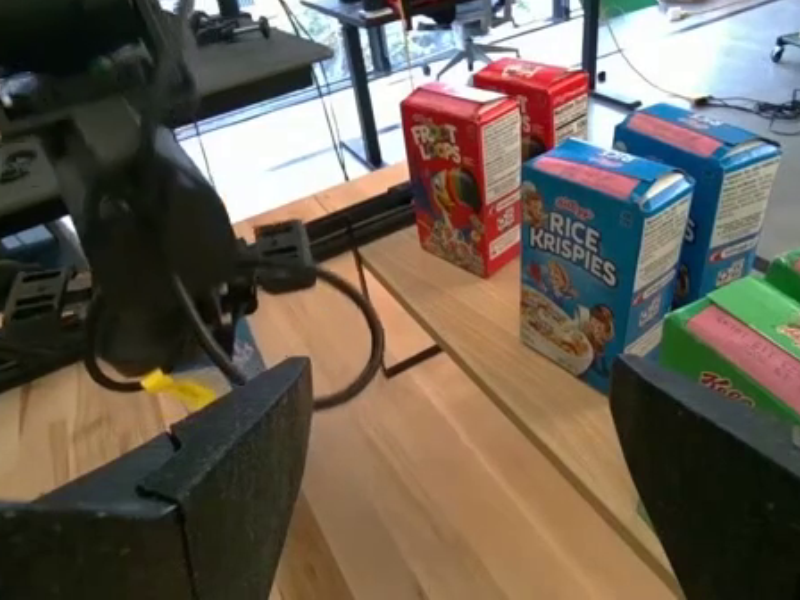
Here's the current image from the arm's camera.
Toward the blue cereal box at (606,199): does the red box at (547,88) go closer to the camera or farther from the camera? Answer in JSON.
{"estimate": "closer"}

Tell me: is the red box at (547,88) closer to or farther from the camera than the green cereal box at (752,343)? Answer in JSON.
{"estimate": "farther"}

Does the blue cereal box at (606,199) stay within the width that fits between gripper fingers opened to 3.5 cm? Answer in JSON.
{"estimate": false}

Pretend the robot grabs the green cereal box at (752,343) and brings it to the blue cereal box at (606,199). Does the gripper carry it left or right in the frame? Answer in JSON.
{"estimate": "left"}

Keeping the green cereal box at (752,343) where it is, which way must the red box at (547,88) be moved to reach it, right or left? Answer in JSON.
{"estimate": "right"}

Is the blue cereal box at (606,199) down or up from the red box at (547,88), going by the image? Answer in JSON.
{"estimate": "down"}

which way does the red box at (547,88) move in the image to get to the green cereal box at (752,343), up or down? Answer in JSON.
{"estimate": "down"}

